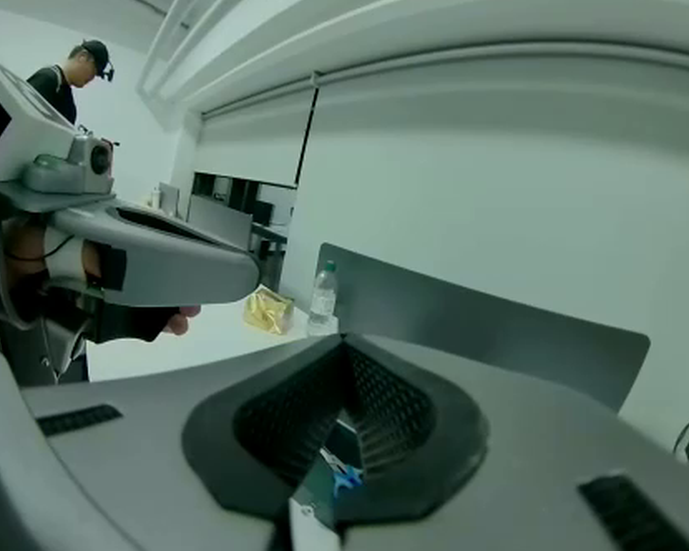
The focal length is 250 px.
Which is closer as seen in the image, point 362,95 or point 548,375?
point 548,375

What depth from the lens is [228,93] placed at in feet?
4.842

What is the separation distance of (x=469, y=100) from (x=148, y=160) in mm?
3137

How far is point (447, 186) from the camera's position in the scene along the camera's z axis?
2.482 ft

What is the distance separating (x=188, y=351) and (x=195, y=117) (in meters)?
2.601

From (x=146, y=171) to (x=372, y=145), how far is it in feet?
9.008

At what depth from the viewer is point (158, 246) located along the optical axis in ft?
0.317

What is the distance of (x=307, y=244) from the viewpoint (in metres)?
1.197

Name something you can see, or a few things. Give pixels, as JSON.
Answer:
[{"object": "scissors", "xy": [342, 473]}]

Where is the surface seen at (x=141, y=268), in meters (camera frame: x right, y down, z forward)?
(-0.088, 0.001, 0.094)

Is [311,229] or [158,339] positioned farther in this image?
[311,229]

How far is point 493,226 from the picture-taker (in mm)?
683

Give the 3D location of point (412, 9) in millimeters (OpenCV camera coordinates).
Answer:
(228, -855, 510)

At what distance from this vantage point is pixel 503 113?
0.597m

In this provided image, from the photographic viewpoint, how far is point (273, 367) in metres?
0.089

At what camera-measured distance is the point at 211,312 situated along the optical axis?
70.2cm

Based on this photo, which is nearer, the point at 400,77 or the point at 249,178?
the point at 400,77

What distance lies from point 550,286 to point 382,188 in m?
0.658
